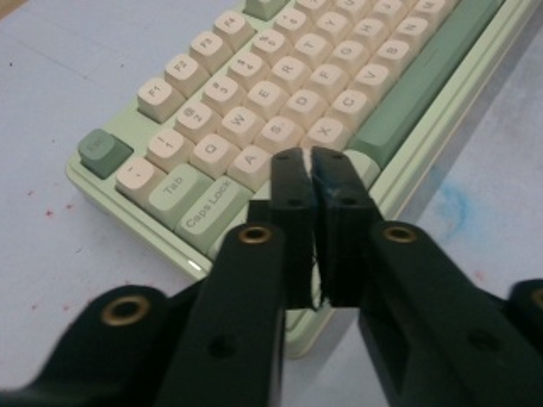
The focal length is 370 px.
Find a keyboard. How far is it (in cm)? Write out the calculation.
Position in the image: (353, 77)
Endpoints: (77, 185), (505, 52)
Size in pixels = sqrt((505 - 77)^2 + (185 - 52)^2) = 448 px
Physical size: about 22.0 cm
Distance from the camera = focal length * physical size / size in pixels = 370 * 22.0 / 448 = 18.2 cm
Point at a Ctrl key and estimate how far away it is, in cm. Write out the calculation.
Position in the image: (102, 150)
Endpoints: (86, 167), (116, 137)
Size in pixels = sqrt((116 - 86)^2 + (167 - 137)^2) = 42 px
Physical size: about 1.9 cm
Distance from the camera = focal length * physical size / size in pixels = 370 * 1.9 / 42 = 16.7 cm
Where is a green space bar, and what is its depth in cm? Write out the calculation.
Position in the image: (391, 122)
Endpoints: (412, 64), (442, 86)
Size in pixels = sqrt((442 - 412)^2 + (86 - 64)^2) = 37 px
Physical size: about 1.7 cm
Distance from the camera = focal length * physical size / size in pixels = 370 * 1.7 / 37 = 17.0 cm
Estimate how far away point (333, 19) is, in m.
0.19
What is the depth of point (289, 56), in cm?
18.2
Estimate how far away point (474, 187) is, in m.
0.16
